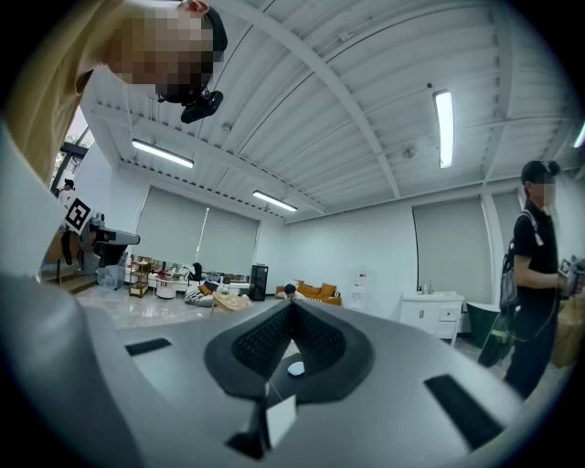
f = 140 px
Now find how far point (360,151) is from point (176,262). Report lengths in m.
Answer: approximately 4.79 metres
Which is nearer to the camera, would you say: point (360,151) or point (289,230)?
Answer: point (360,151)
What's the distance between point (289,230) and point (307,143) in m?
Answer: approximately 3.36 metres
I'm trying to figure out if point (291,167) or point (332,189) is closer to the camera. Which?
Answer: point (291,167)
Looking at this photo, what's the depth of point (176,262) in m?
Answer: approximately 3.12 metres
